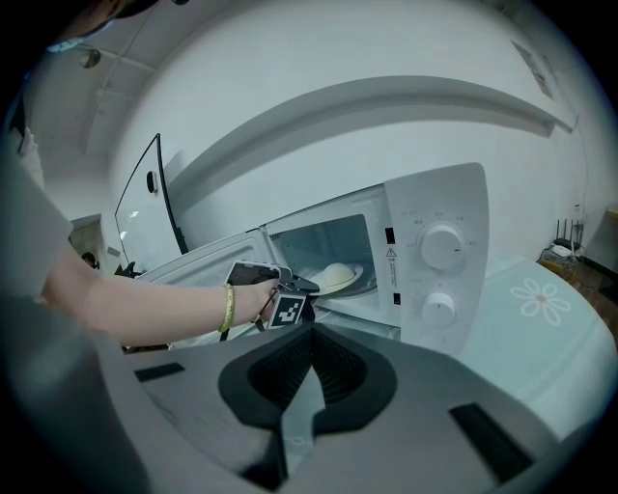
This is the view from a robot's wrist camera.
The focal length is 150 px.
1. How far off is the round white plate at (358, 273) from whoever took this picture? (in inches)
That's 14.3 inches.
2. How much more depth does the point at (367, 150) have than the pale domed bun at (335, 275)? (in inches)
Estimated 8.3 inches.
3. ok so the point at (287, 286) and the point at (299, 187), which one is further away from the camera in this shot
The point at (299, 187), by depth.
